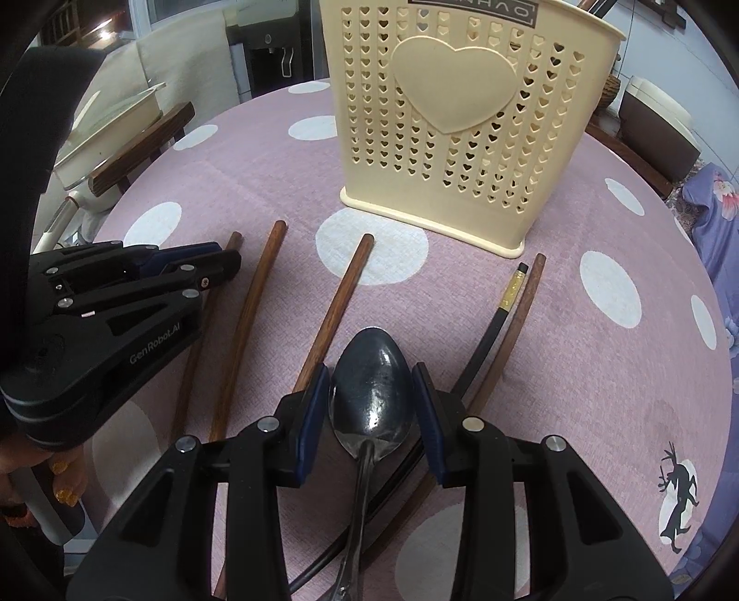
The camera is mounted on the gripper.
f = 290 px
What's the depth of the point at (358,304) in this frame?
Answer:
14.9 cm
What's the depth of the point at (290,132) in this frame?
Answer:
26.4 cm
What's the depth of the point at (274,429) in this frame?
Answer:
7.4 cm
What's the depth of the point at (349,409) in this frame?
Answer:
10.8 cm
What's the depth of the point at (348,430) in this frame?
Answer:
10.5 cm
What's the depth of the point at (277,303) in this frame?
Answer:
15.0 cm
